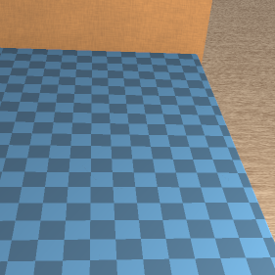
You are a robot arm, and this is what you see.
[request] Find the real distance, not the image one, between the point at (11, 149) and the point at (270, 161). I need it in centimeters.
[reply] About 132.7 cm apart.
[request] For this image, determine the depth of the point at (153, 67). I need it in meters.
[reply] Around 0.749 m.
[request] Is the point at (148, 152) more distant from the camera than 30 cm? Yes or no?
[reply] Yes
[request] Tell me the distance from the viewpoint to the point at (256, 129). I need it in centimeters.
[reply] The camera is 187.0 cm from the point at (256, 129).
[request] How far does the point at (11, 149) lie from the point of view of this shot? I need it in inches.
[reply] About 21.6 in.
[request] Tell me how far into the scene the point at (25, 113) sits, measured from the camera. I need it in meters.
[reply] The camera is 0.613 m from the point at (25, 113).
